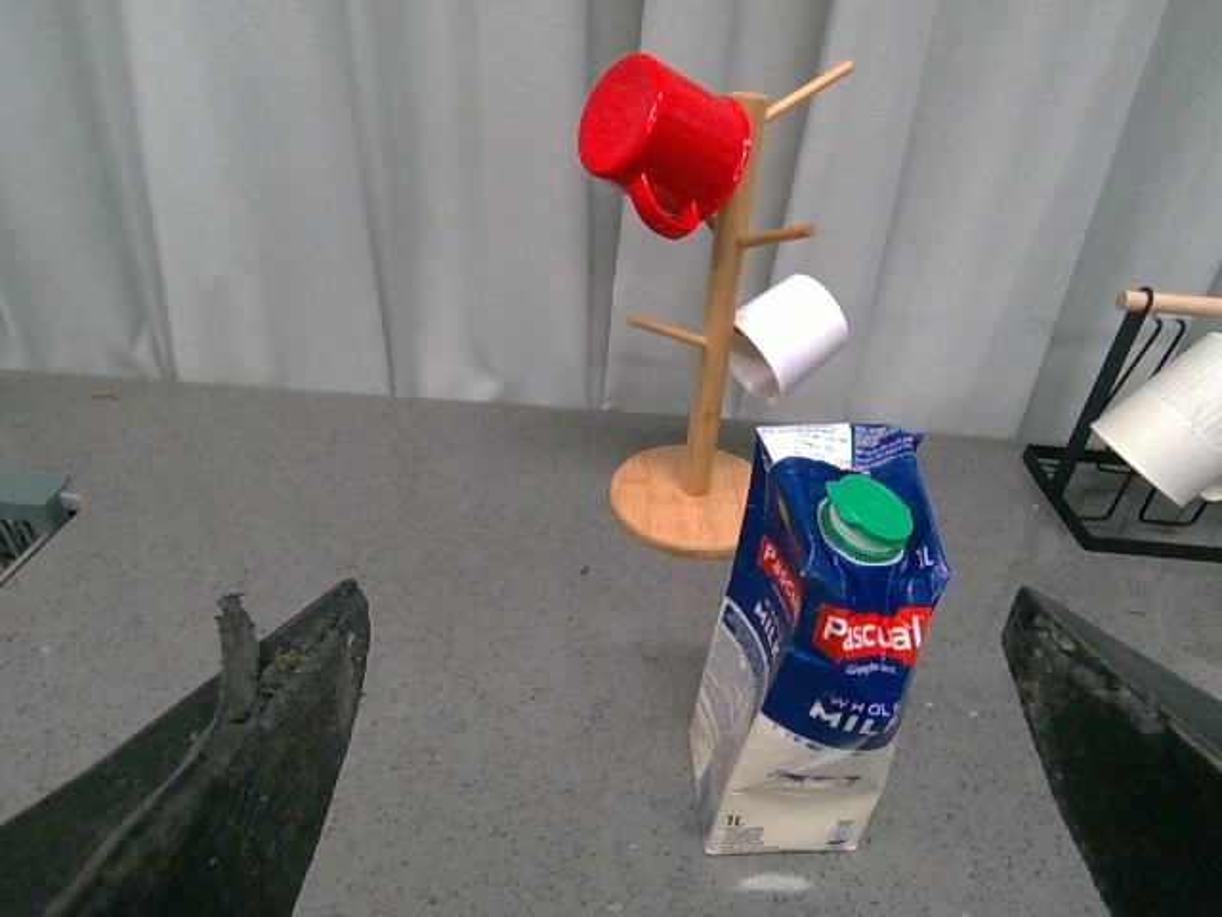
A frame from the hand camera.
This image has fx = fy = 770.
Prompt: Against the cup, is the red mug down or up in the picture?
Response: up

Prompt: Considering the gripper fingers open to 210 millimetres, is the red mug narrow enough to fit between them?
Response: yes

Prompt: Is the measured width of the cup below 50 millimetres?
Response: no

